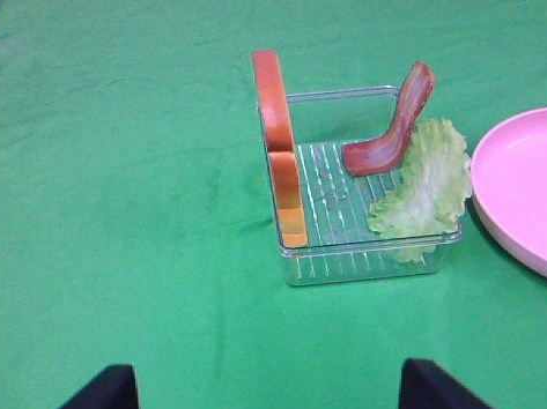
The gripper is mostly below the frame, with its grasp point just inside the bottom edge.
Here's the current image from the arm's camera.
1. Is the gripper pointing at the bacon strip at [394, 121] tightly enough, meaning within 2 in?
no
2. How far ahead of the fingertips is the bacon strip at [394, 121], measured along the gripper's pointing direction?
approximately 43 cm
